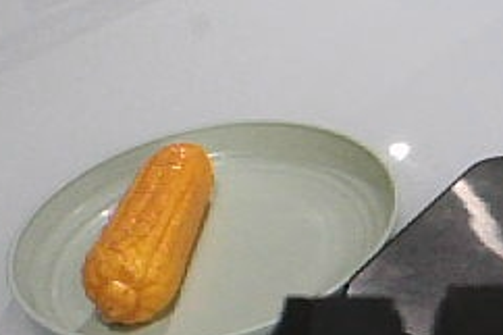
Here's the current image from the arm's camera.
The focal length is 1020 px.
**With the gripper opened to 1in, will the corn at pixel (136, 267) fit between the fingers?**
nope

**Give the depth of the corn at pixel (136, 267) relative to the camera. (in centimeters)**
It's roughly 47.4cm from the lens.

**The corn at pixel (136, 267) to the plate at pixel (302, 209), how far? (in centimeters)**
11.4cm

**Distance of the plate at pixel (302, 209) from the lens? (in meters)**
Somewhere near 0.564m.

